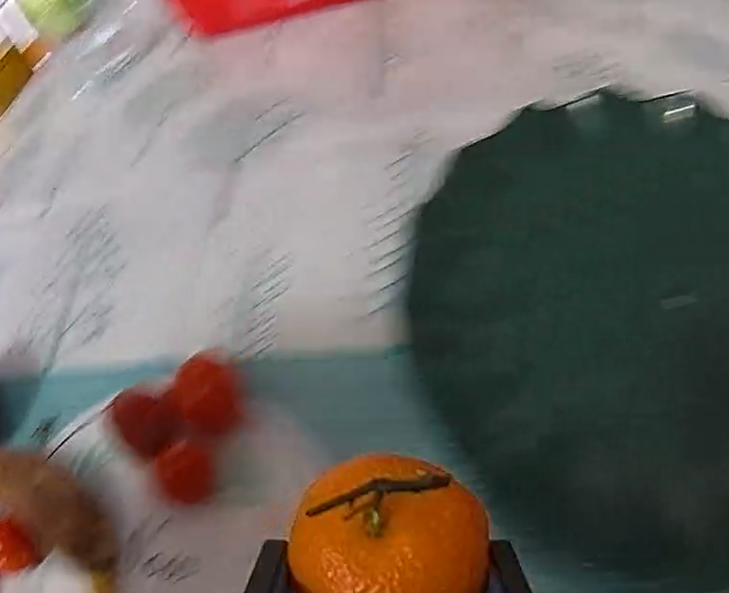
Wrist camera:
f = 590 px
sensor-to-green plate seen at column 663, row 358 distance: 21.1 centimetres
the spot at pixel column 580, row 487 / the green plate seen at column 663, row 358 distance: 6.8 centimetres
depth of the spot at pixel column 617, row 248: 24.5 centimetres
3D dist the spot at pixel column 253, row 106 to the spot at pixel column 402, row 392: 24.4 centimetres
the spot at pixel column 685, row 558 depth: 15.5 centimetres
distance from the spot at pixel column 437, row 571 to the spot at pixel column 685, row 558: 11.6 centimetres
